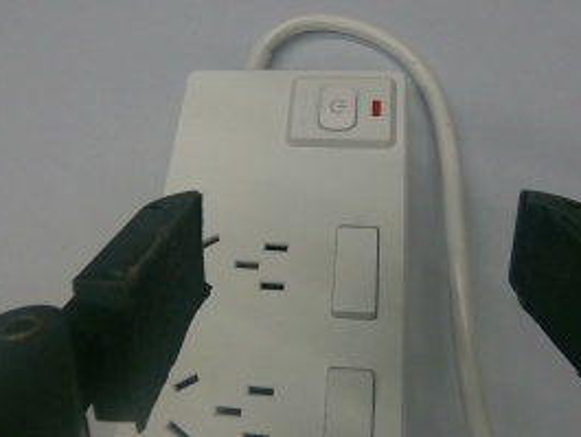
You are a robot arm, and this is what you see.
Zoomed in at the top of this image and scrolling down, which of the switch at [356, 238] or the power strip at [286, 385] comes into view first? the switch
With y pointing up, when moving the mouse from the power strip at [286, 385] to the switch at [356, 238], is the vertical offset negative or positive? positive
